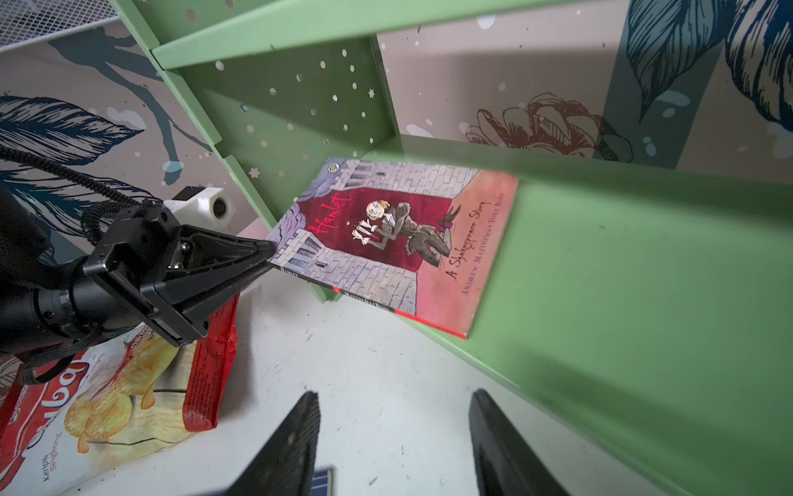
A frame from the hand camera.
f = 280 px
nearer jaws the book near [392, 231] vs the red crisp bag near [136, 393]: book
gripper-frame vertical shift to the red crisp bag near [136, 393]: down 0.160 m
